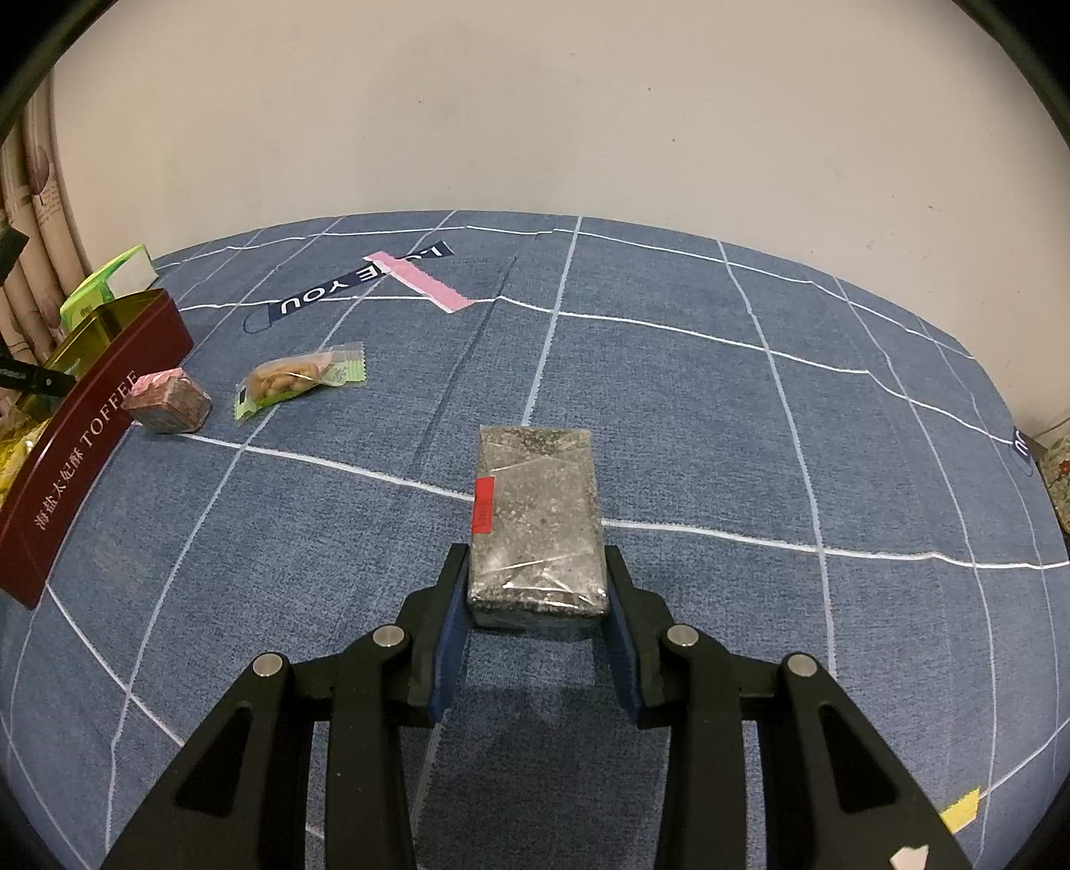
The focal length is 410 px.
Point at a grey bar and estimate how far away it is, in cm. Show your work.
Pixel: (535, 523)
Edge pixels: (471, 528), (602, 528)
Apparent size = 602 − 471 = 131 px
Actual size ≈ 3.5 cm
Depth = focal length × actual size / apparent size = 410 × 3.5 / 131 = 11.0 cm
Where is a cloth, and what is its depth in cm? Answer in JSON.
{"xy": [735, 436], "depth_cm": 16.3}
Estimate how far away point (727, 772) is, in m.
0.042
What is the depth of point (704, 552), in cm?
13.0
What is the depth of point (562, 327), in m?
0.210
